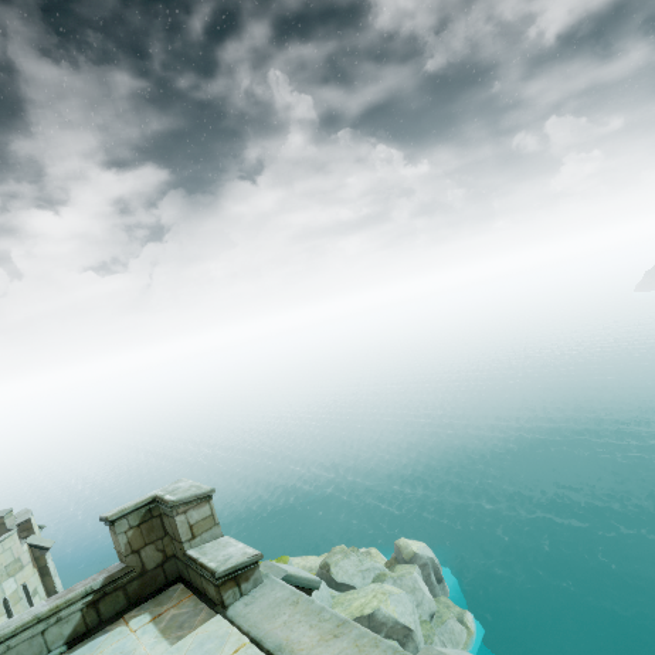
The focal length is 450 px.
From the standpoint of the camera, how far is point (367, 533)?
59.3 m

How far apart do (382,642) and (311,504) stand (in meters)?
70.5

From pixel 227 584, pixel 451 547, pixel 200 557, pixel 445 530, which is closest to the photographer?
pixel 227 584

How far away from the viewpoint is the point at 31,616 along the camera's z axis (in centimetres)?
601

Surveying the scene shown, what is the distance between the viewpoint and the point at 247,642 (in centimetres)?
508

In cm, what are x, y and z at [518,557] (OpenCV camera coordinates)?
(1986, 2402, 4393)

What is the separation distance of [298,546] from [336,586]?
38.0 meters

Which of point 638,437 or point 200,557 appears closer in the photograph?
point 200,557

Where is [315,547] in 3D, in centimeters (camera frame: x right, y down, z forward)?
(-135, 3014, 5999)

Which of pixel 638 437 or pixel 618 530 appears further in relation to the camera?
pixel 638 437

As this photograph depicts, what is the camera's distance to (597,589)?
38.1 metres

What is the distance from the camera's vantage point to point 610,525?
43109mm

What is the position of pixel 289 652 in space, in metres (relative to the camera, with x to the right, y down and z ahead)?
(-0.38, 3.47, 4.66)

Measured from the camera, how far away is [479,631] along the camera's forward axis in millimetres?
29737

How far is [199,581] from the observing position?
634 centimetres

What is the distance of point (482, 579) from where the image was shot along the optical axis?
41.9 m

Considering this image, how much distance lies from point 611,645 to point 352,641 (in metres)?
44.6

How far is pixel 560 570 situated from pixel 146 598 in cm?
4707

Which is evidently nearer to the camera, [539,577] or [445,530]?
[539,577]

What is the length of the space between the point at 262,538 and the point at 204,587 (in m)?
66.0

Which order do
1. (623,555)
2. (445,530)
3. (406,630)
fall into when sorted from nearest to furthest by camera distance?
(406,630), (623,555), (445,530)

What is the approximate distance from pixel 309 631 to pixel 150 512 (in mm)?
3231

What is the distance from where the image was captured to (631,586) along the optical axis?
37861mm
